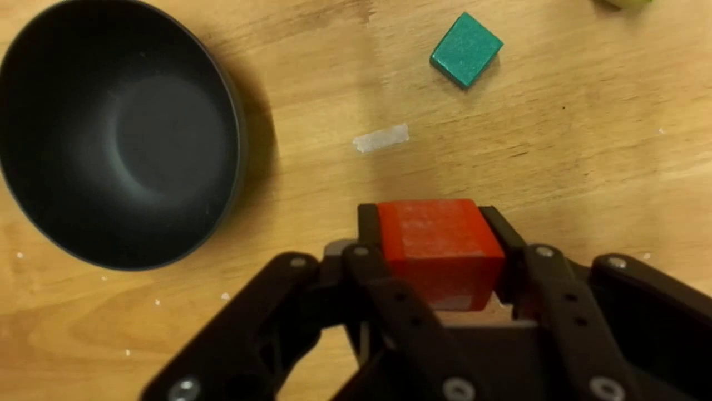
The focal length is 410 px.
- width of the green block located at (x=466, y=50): 3.4 centimeters
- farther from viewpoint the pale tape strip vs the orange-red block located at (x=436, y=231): The pale tape strip
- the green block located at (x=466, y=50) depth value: 25.7 centimeters
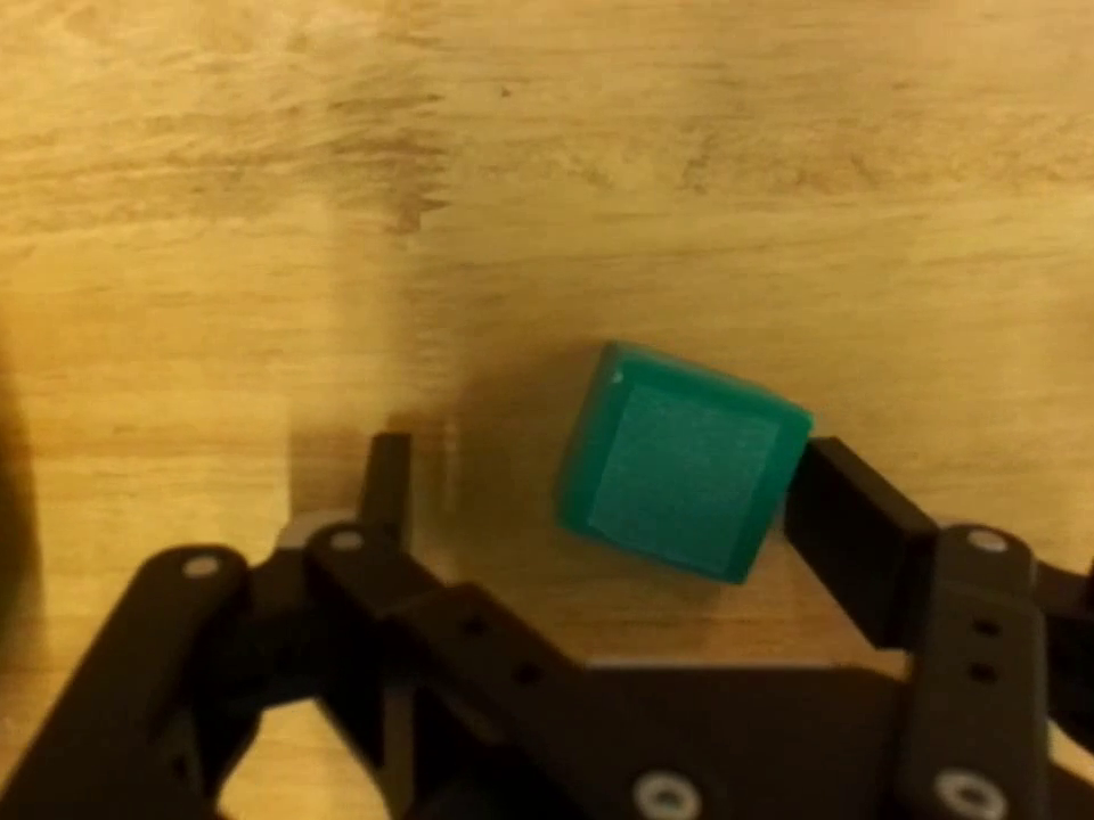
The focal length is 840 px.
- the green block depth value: 13.5 centimeters
